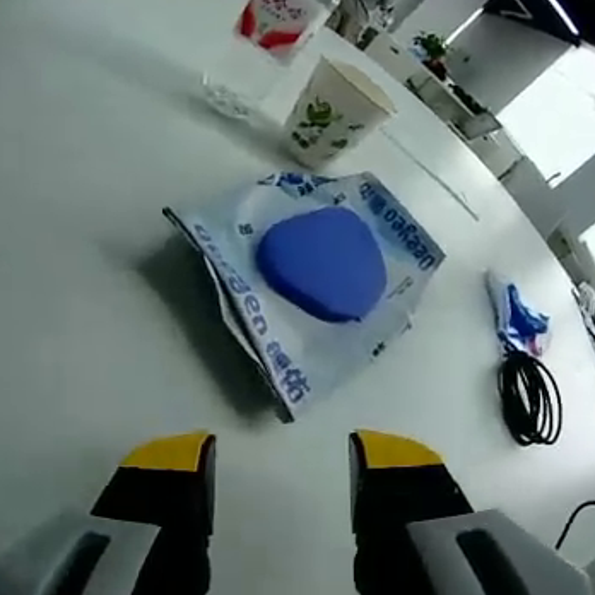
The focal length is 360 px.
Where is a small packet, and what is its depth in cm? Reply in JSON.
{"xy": [513, 315], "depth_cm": 37.2}
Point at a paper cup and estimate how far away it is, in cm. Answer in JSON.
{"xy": [329, 108], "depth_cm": 24.0}
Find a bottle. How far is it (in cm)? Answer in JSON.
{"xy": [288, 12], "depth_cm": 19.2}
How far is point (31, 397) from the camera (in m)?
0.100
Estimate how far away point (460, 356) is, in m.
0.274
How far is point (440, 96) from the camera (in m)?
2.997
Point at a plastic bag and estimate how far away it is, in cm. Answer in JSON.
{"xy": [253, 315], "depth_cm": 15.0}
